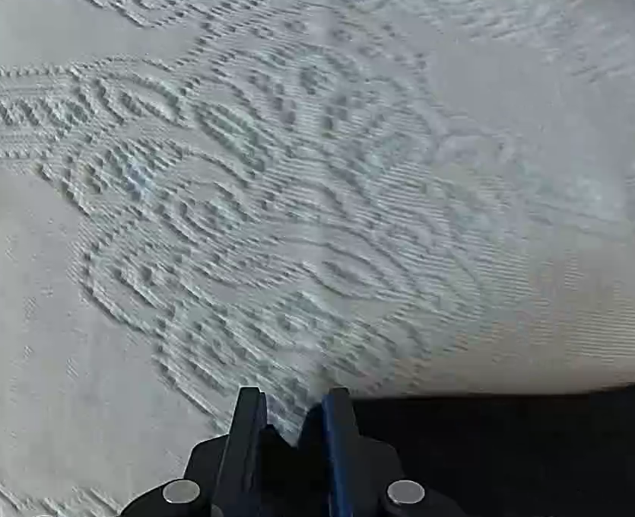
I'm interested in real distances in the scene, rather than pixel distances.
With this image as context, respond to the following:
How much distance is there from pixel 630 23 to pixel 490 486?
264mm

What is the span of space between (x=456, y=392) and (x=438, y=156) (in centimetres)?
8.0

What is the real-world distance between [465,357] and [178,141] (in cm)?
11.5

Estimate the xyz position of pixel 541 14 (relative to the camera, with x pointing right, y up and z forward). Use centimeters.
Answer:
(11.1, 12.0, 18.7)

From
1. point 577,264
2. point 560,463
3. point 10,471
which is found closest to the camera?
point 10,471

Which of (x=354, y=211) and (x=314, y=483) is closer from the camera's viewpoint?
(x=314, y=483)

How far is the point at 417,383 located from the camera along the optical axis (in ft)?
0.46

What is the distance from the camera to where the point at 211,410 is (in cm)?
12.6

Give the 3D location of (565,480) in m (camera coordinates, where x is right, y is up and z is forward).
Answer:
(0.091, -0.078, 0.138)

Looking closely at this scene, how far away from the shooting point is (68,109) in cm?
13.4

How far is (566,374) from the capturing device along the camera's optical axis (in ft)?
0.50

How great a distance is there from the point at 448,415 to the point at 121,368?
0.10 metres

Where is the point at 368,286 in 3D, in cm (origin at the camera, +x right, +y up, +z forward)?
(1.6, -0.9, 14.3)

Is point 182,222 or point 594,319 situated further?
point 594,319

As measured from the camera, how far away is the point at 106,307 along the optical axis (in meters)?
0.12

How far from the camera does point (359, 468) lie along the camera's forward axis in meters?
0.09

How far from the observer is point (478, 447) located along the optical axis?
0.14 metres

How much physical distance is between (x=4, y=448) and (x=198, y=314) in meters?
0.07

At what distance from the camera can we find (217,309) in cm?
13.2

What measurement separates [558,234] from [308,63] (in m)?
0.11

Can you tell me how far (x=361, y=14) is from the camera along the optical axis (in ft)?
0.54

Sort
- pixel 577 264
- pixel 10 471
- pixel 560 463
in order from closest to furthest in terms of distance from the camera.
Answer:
pixel 10 471
pixel 560 463
pixel 577 264

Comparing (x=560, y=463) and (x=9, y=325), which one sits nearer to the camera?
(x=9, y=325)
